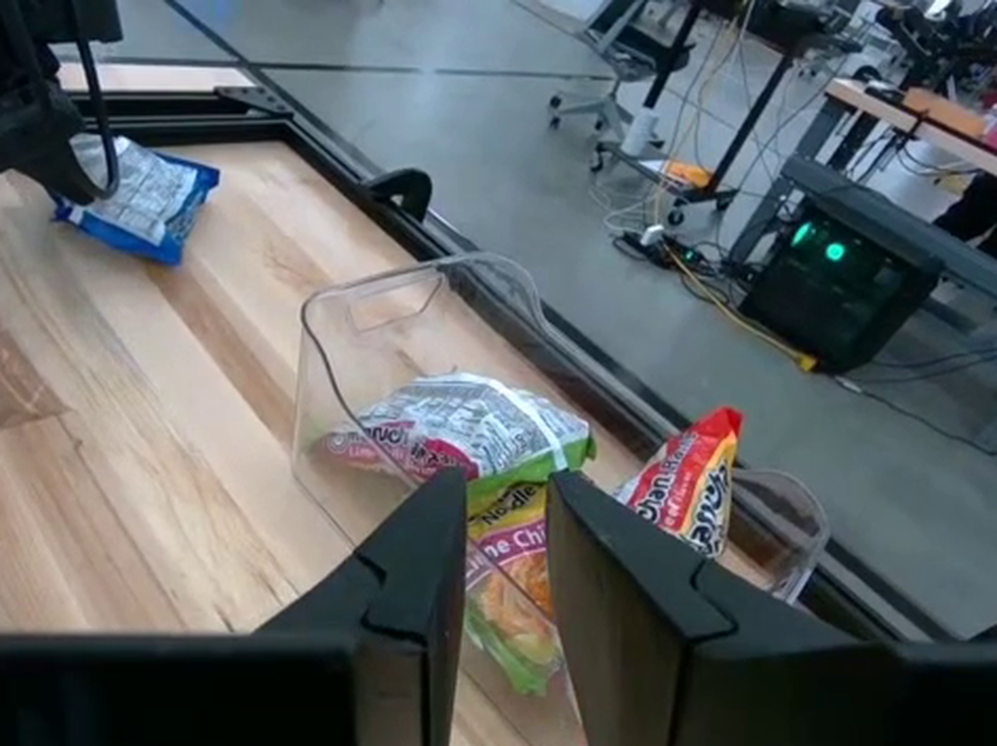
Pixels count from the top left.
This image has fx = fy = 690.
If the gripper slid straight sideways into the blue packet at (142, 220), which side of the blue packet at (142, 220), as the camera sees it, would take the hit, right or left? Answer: Right.
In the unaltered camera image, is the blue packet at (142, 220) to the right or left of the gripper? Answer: Left.
